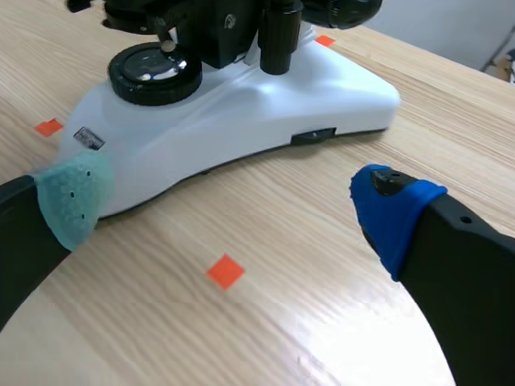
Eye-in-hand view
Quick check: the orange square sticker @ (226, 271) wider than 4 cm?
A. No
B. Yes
A
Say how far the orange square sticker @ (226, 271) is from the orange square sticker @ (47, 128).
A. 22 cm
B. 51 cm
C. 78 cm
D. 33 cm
A
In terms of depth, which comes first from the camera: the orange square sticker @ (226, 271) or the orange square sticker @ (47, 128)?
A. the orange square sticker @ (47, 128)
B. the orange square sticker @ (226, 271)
B
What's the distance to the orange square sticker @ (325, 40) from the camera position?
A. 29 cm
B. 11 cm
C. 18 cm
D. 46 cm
D
